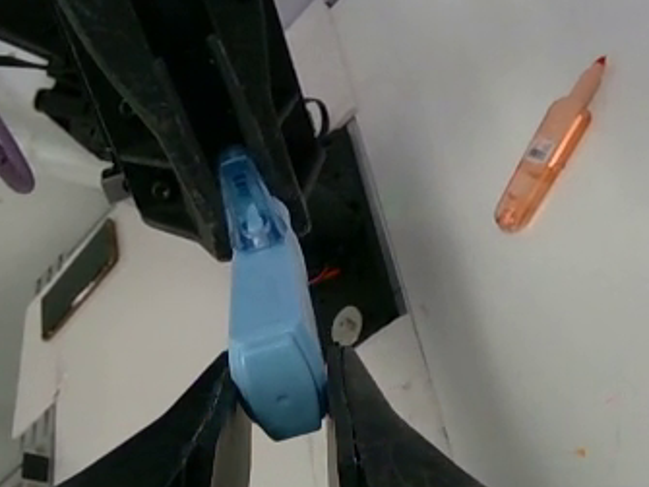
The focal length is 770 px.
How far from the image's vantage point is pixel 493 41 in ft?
1.784

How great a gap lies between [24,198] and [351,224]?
55.2cm

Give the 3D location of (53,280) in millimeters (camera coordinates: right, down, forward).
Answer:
(-354, 48, 994)

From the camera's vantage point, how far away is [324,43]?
714 millimetres

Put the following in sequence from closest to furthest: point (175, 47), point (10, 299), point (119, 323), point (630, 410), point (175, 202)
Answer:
point (175, 47), point (175, 202), point (630, 410), point (119, 323), point (10, 299)

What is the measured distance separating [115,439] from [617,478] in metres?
0.516

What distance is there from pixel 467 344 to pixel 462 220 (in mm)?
87

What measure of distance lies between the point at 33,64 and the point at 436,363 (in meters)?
0.288

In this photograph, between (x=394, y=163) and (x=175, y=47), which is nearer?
(x=175, y=47)

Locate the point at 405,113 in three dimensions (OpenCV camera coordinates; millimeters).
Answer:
(62, -98, 585)

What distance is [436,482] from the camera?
0.080 m

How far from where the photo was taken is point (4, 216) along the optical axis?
0.963 m

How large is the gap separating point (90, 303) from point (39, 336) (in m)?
0.116

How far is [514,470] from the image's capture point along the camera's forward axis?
1.320 ft

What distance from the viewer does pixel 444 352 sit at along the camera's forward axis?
469 mm

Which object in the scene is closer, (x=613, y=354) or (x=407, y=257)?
(x=613, y=354)

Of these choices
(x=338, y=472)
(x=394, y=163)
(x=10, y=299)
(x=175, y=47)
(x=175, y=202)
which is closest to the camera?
(x=338, y=472)

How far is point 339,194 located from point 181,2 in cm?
34.7

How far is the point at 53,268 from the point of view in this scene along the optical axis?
103.2cm

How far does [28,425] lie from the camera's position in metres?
0.900

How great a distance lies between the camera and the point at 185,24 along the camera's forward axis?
237mm

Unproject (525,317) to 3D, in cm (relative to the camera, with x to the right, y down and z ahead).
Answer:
(11.4, 4.2, 43.4)

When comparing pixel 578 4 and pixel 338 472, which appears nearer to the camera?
pixel 338 472
